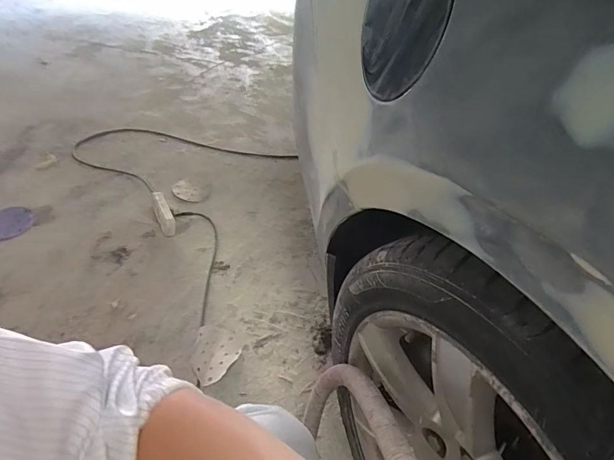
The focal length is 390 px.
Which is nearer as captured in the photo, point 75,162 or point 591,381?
point 591,381

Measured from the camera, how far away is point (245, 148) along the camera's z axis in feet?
5.64

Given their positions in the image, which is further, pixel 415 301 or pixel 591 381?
pixel 415 301

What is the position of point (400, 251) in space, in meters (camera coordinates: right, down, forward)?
(0.118, 0.027, 0.481)

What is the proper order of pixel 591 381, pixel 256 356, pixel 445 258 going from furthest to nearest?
pixel 256 356 > pixel 445 258 > pixel 591 381

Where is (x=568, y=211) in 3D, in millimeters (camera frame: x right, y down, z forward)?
(158, -11, 225)

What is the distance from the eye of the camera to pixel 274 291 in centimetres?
109.7

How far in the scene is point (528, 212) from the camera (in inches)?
9.66

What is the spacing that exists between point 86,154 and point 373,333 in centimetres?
155.1

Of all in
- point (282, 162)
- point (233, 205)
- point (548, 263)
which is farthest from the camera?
point (282, 162)

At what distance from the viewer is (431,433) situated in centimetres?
53.0

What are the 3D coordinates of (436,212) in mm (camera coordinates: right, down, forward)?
(113, -15, 333)

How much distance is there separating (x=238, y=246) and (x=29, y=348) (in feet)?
3.12

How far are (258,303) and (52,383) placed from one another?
81.7cm

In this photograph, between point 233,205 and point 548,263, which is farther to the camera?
point 233,205

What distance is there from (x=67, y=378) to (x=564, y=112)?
35.4 cm

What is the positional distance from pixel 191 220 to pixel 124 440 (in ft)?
3.51

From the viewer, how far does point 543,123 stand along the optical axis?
0.805ft

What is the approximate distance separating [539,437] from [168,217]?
1.15 metres

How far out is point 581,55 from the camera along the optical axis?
228 millimetres

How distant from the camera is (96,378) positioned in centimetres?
26.9

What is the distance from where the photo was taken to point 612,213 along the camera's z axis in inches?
8.05

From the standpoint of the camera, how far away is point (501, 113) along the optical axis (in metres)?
0.28
